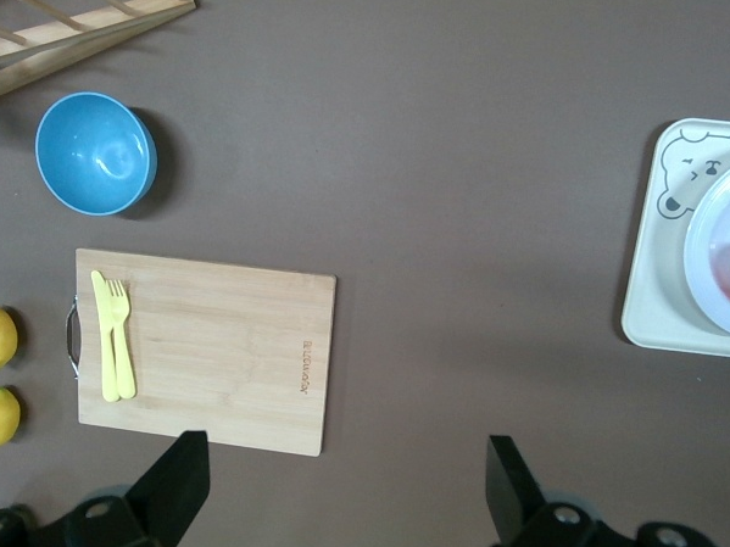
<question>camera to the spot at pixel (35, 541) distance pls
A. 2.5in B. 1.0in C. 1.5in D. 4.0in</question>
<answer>D.</answer>
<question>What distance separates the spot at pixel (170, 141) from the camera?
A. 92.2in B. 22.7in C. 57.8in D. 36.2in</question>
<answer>B.</answer>
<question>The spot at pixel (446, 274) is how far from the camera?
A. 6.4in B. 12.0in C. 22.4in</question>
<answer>C.</answer>
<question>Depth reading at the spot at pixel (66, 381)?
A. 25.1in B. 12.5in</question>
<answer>A.</answer>
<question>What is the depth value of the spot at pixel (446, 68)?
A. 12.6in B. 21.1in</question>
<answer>B.</answer>
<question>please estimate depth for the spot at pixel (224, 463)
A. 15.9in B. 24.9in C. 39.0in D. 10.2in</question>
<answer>B.</answer>
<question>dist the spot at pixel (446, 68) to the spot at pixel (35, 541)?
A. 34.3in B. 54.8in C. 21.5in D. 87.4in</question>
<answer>C.</answer>
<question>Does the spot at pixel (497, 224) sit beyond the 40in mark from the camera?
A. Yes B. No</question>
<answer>B.</answer>
